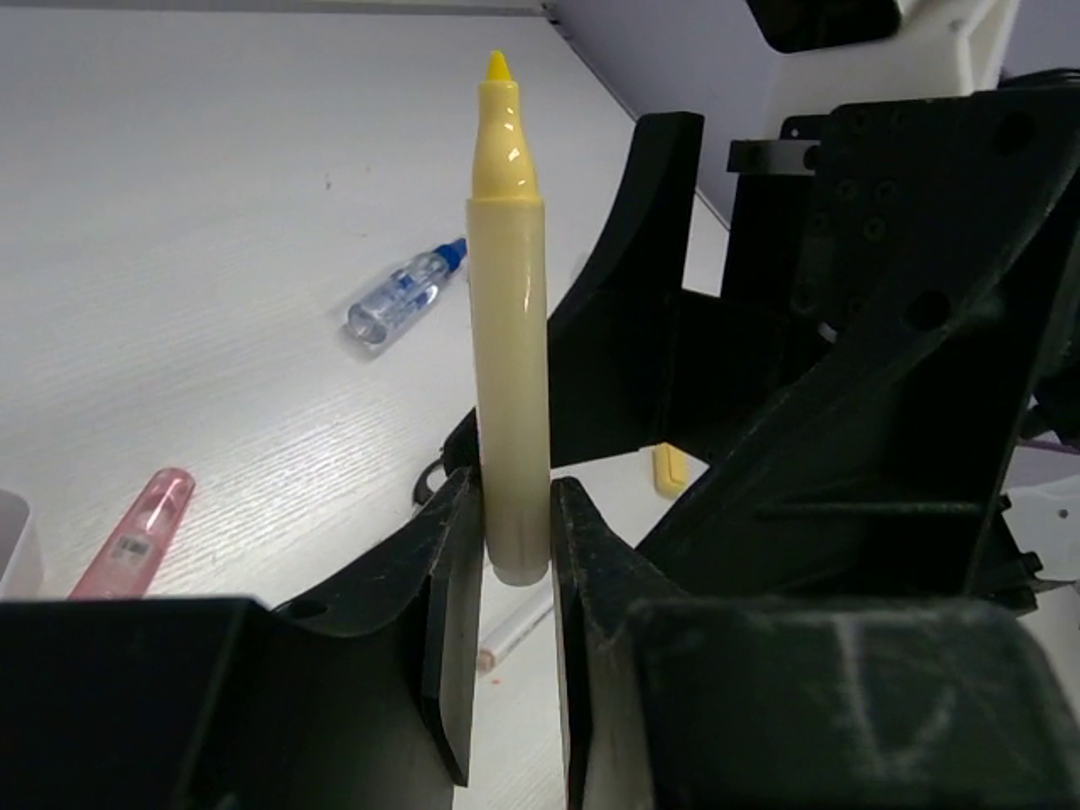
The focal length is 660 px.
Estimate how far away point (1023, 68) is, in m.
0.616
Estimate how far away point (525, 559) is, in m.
0.136
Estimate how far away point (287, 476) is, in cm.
38.1
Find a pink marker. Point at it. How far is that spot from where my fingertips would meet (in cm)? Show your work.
Where the fingertips would meet: at (518, 486), depth ≈ 14.9 cm
Pink marker: at (122, 572), depth ≈ 30.5 cm
Ahead = object depth - fingertip depth = 30.5 - 14.9 = 15.6 cm
Right of the fingertips ≈ -19.1 cm
Down from the fingertips ≈ 5.8 cm
Total distance = sqrt(ahead^2 + right^2 + down^2) = sqrt(15.6^2 + (-19.1)^2 + 5.8^2) = 25.3 cm
